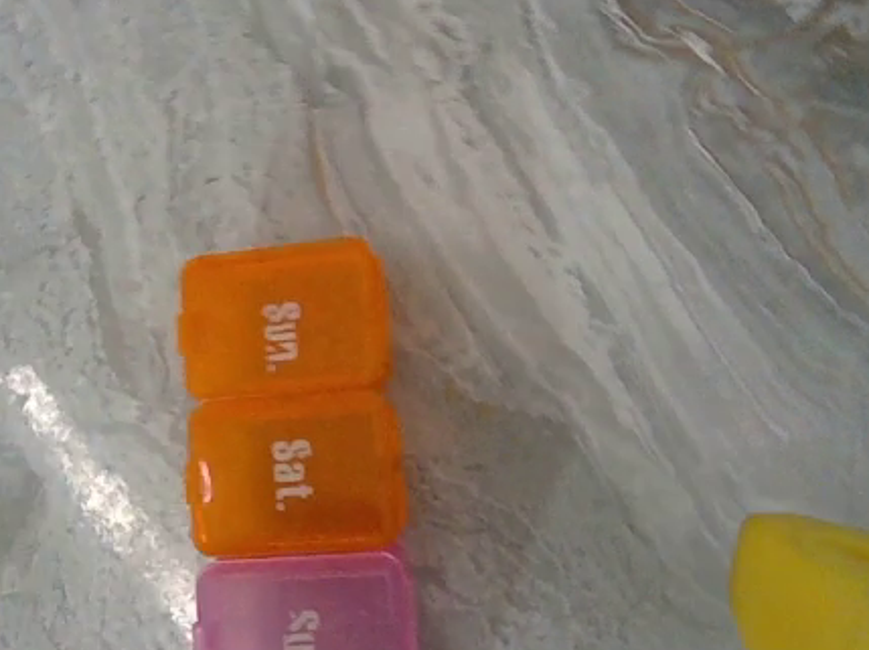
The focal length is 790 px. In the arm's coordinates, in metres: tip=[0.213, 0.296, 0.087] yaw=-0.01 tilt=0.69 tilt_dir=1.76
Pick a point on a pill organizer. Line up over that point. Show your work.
Pill organizer: pixel (288, 472)
Going straight down, the gripper lands at: (405, 519)
Error right in the image ≈ -0.021 m
Error up in the image ≈ 0.009 m
Image right, in the arm's axes = (cos(yaw), sin(yaw)) = (cos(-0.01), sin(-0.01)) = (1.000, -0.010)
Image up, in the arm's axes = (-sin(yaw), cos(yaw)) = (0.010, 1.000)
Move = error right * image right + error up * image up = -0.021 * (1.000, -0.010) + 0.009 * (0.010, 1.000) = (-0.021, 0.009) m
Target = tip + move = (0.213, 0.296) + (-0.021, 0.009) = (0.192, 0.305) m
Length of the move = sqrt((-0.021)^2 + 0.009^2) = 0.023 m
Lined up to begin with (within 0.02 m)? 0.023 >= 0.02, so no
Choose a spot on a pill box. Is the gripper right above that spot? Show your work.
Pill box: pixel (282, 318)
Going straight down, the gripper lands at: (405, 519)
Error right in the image ≈ -0.022 m
Error up in the image ≈ 0.038 m
Image right, in the arm's axes = (cos(yaw), sin(yaw)) = (cos(-0.01), sin(-0.01)) = (1.000, -0.010)
Image up, in the arm's axes = (-sin(yaw), cos(yaw)) = (0.010, 1.000)
Move = error right * image right + error up * image up = -0.022 * (1.000, -0.010) + 0.038 * (0.010, 1.000) = (-0.022, 0.038) m
Target = tip + move = (0.213, 0.296) + (-0.022, 0.038) = (0.191, 0.334) m
Length of the move = sqrt((-0.022)^2 + 0.038^2) = 0.044 m
Lined up (within 0.02 m)? 0.044 >= 0.02, so no
